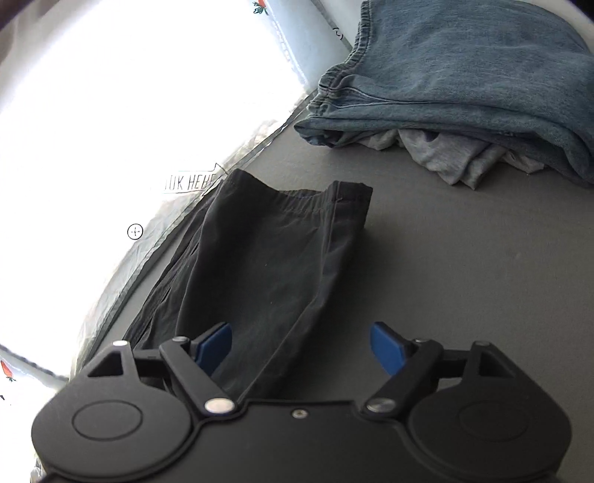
So how far away from us is the spot at pixel column 461, row 298 in this picture?
Answer:
About 157 millimeters
If I'm looking through this camera, how far away is the spot at pixel column 107, row 288?
Answer:
About 390 millimeters
Say the depth of the crumpled light-grey jersey garment at column 445, row 152.
Answer:
About 191 millimeters
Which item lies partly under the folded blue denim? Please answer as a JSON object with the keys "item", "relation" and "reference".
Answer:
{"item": "light grey crumpled fabric", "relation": "under", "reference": "folded blue denim"}
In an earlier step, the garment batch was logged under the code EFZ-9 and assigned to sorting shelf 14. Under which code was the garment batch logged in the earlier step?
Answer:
EFZ-9
If I'm looking through this camera, how far away is the spot at pixel column 261, row 129?
Answer:
About 419 millimeters
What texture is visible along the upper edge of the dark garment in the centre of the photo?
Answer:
Gathered, puckered fabric
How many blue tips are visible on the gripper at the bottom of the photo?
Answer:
Two
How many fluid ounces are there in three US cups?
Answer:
There are 24 US fluid ounces in three US cups.
